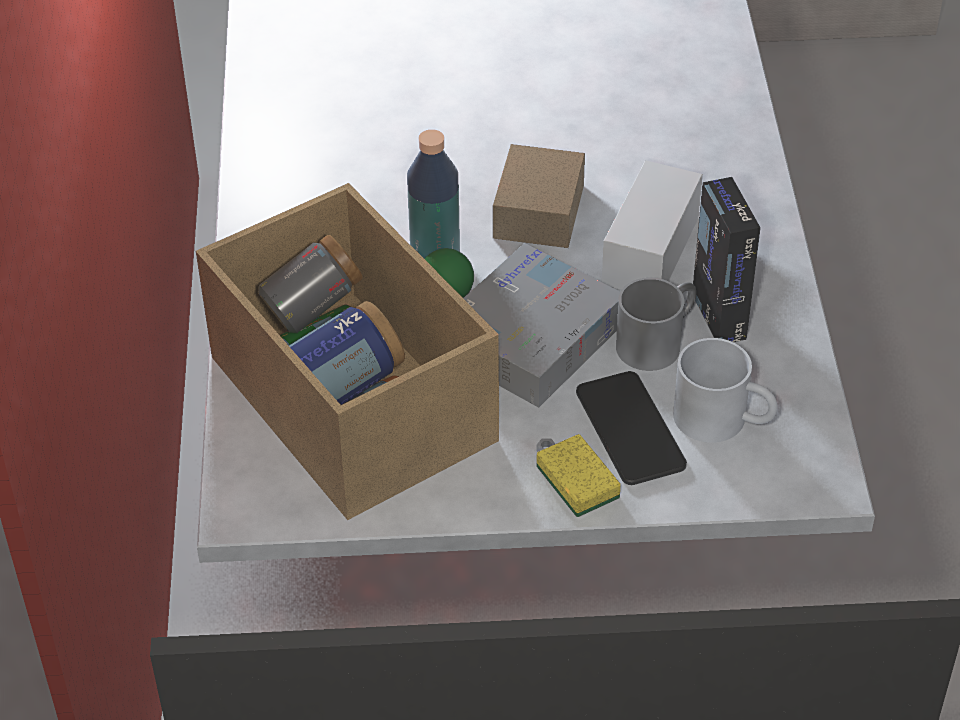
the sponge @ <578, 475> camera range (m)	2.2
the point at <337, 565> ↔ the point at <621, 355> distance (m)	1.1
camera-to-mug @ <651, 322> distance (m)	2.2
dist the box @ <538, 196> to the mug @ <651, 322> (m)	0.3
est. distance the point at <547, 313> to the jar @ <351, 351> (m)	0.3
the jar @ <351, 351> camera depth (m)	2.1
distance camera to the box @ <538, 196> (m)	2.4
viewer distance to the point at <933, 347> (m)	3.6
